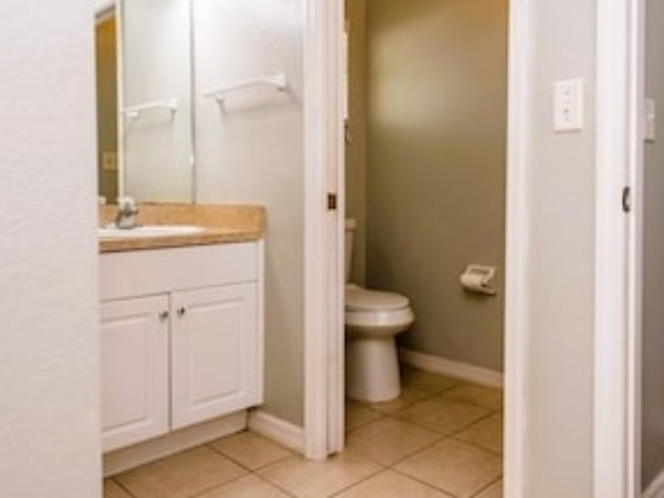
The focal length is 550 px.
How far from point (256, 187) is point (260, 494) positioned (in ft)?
3.45

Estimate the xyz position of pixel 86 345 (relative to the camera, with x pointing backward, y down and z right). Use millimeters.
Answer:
(-895, 134, -347)

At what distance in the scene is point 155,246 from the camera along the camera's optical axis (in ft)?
6.20

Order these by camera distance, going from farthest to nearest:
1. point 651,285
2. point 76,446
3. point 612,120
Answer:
point 651,285, point 612,120, point 76,446

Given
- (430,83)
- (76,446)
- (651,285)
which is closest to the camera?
(76,446)

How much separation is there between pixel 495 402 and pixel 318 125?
1.46 metres

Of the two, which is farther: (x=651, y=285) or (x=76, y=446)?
(x=651, y=285)

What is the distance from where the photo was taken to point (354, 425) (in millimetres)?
2267

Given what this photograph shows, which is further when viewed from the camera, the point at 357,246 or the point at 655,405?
the point at 357,246

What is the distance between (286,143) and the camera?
201 cm

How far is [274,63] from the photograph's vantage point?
2.02m

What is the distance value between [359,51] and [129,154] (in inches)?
56.1

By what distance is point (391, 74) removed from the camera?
118 inches

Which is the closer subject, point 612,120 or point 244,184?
point 612,120

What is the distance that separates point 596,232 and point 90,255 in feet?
3.15

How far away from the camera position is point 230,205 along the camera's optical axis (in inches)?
90.1

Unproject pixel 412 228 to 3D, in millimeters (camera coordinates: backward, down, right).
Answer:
(-2959, -123, 459)

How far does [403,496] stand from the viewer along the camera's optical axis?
1.72 metres

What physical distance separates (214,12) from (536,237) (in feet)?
5.59

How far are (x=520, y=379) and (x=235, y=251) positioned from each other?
3.82 feet

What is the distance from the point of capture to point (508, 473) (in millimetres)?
1373

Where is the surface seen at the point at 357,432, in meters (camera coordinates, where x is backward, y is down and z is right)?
(-2.20, 0.69, 0.12)

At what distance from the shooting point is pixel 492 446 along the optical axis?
2.02 metres
